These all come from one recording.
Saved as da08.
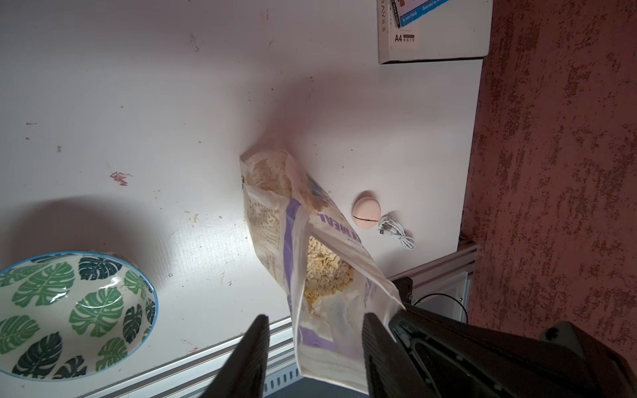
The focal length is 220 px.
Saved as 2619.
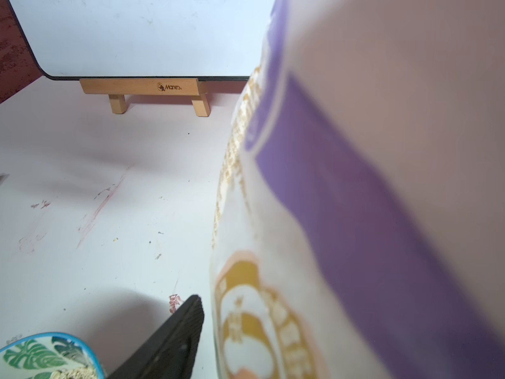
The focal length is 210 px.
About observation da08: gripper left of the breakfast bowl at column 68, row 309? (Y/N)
N.
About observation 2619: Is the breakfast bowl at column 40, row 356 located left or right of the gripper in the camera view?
left
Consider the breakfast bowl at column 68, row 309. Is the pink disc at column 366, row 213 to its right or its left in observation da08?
right
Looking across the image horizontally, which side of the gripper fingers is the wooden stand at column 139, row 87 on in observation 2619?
left
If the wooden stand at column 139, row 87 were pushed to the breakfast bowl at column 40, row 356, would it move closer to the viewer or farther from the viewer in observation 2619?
closer
